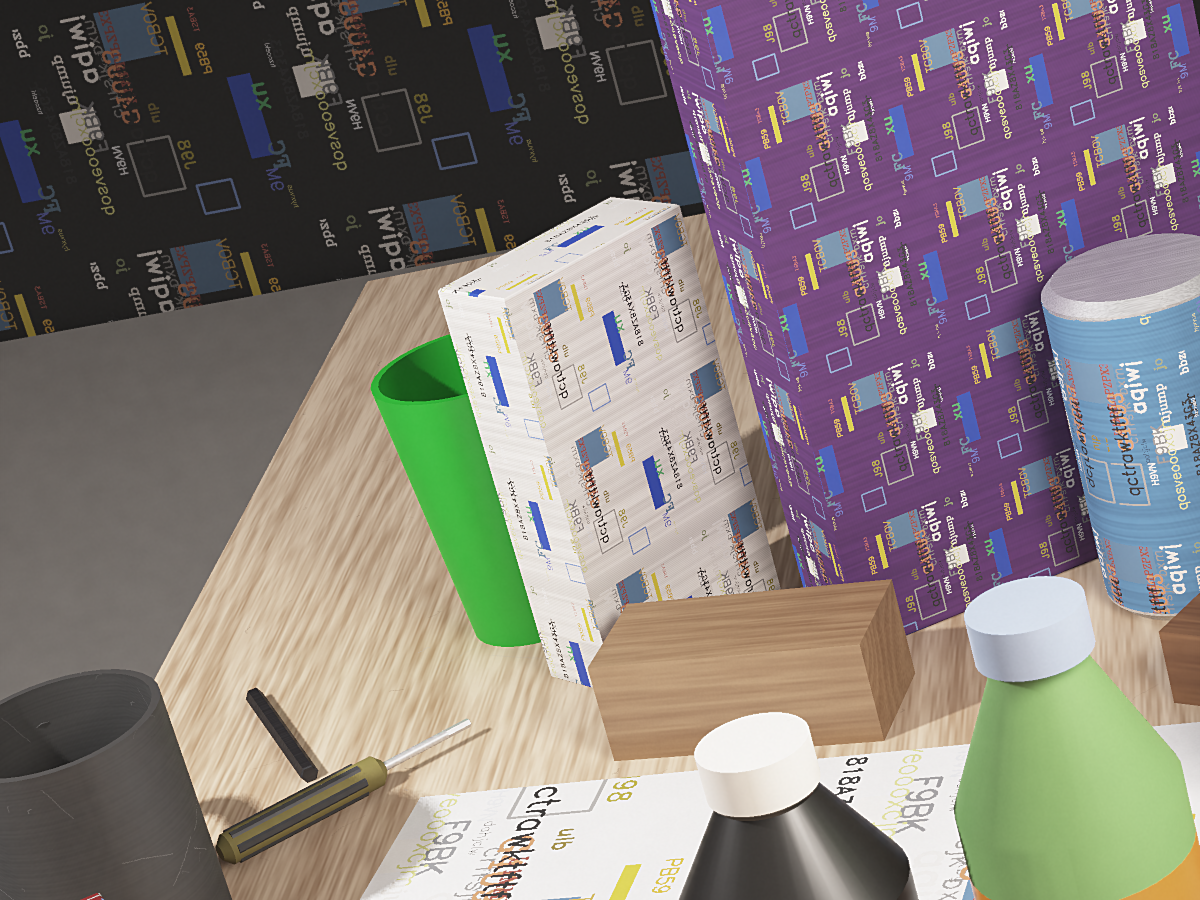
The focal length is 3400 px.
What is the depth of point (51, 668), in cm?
321.5
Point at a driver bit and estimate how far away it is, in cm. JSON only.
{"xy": [282, 735], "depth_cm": 127.2}
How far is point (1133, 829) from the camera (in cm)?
82.7
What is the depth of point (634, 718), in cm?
118.6
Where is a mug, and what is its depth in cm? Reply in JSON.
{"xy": [101, 798], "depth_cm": 110.3}
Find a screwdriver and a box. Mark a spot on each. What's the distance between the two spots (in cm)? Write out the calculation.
Screwdriver: at (316, 802), depth ≈ 120.7 cm
Box: at (607, 424), depth ≈ 122.3 cm
Difference in the image plane ≈ 17.0 cm
Depth difference = 122.3 - 120.7 = 1.6 cm
Total distance = √(difference in the image plane² + depth difference²) = √(17.0² + 1.6²) = 17.1 cm
